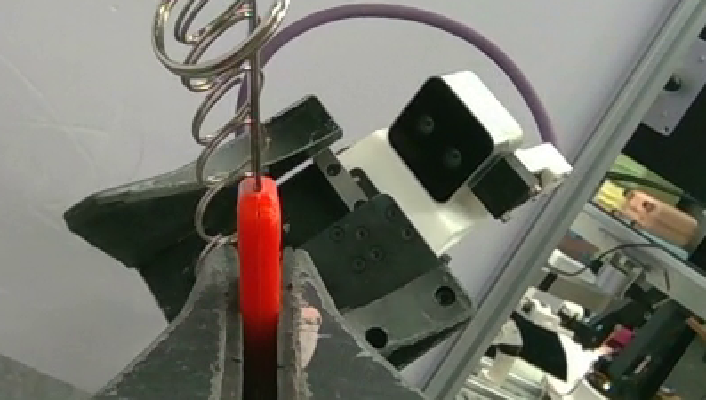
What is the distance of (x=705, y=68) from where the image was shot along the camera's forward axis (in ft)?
3.026

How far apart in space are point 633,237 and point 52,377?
73.0 cm

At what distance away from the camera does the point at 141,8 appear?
28.19 inches

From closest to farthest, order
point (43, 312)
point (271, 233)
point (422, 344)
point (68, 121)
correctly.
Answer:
point (271, 233), point (422, 344), point (68, 121), point (43, 312)

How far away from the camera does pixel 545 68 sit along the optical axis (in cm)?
79.0

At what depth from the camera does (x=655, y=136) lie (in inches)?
37.77

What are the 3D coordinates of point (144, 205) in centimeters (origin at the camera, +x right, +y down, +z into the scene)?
(-6.9, 0.2, 24.8)

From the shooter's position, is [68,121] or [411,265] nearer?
[411,265]

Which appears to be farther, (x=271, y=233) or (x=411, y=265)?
(x=411, y=265)

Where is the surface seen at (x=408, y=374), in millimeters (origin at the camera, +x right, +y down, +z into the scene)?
(59, 197, 888)

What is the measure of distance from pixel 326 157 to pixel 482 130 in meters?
0.063

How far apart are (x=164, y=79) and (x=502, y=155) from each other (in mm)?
502

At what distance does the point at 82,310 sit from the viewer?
31.35 inches

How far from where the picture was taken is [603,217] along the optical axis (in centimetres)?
104.7

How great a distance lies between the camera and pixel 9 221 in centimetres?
75.8

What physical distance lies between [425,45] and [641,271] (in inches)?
19.01

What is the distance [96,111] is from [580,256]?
67.3 centimetres

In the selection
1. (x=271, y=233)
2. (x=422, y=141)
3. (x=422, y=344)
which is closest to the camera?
(x=271, y=233)

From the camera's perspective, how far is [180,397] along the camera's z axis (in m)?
0.078

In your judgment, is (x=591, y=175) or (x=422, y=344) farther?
(x=591, y=175)

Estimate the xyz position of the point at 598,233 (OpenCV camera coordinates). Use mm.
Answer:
(323, 44, 1065)

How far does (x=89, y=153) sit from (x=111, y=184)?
0.123 ft

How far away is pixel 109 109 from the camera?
2.428 feet
